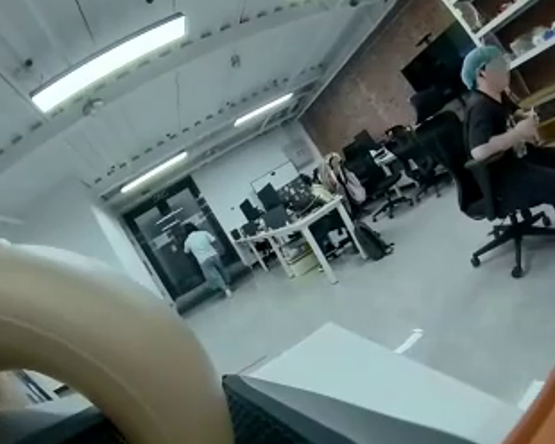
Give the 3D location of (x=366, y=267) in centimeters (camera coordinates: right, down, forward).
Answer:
(98.2, 48.3, 303.1)

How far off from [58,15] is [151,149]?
115.66 inches

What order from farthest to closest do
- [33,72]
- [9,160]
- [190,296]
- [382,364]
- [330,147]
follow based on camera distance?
[330,147] → [190,296] → [9,160] → [33,72] → [382,364]

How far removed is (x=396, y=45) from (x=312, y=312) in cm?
390.4

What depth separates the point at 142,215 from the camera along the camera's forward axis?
4.475 metres

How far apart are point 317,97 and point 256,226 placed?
10.265 feet

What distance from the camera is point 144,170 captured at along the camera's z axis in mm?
3955

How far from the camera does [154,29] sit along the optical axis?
1482mm

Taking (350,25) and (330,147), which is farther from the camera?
(330,147)

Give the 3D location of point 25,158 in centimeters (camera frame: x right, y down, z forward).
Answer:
(-223.5, -66.6, 177.2)

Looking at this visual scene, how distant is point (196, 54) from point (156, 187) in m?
2.729

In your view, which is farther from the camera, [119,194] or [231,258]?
[231,258]

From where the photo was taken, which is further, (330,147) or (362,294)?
(330,147)

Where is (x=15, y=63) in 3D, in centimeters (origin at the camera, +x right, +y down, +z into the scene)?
(-168.9, -119.2, 117.2)

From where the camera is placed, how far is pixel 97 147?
289.8 centimetres

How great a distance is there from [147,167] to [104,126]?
1.361 metres

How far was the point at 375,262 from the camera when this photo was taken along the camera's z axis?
119.94 inches

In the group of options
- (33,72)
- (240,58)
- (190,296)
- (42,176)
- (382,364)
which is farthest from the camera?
(190,296)

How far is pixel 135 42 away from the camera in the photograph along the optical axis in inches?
57.21

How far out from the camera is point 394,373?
1.275 feet

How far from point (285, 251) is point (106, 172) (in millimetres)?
3009

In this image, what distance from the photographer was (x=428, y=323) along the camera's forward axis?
1.735 meters

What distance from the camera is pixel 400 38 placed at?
3621mm
